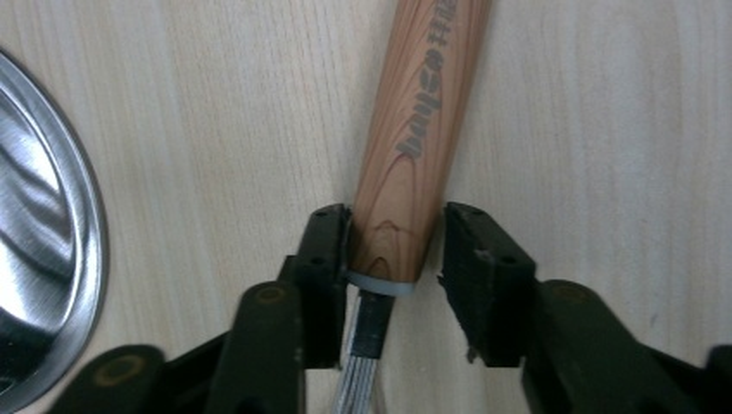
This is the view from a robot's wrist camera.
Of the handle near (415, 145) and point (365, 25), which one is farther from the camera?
point (365, 25)
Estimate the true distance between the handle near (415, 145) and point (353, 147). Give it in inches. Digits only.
1.2
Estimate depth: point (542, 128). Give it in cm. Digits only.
10.7
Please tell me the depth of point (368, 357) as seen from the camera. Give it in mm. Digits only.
101
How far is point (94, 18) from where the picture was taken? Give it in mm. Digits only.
116
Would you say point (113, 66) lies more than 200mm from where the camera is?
Nope
